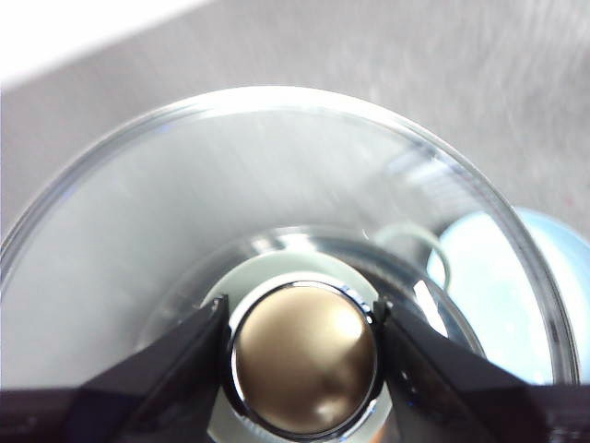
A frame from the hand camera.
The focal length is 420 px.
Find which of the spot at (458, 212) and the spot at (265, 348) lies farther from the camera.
spot at (458, 212)
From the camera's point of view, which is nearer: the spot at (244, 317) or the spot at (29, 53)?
spot at (244, 317)
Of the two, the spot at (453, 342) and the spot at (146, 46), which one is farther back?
spot at (146, 46)
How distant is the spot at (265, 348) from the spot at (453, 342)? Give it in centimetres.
4.5
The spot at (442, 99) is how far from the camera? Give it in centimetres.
56.1
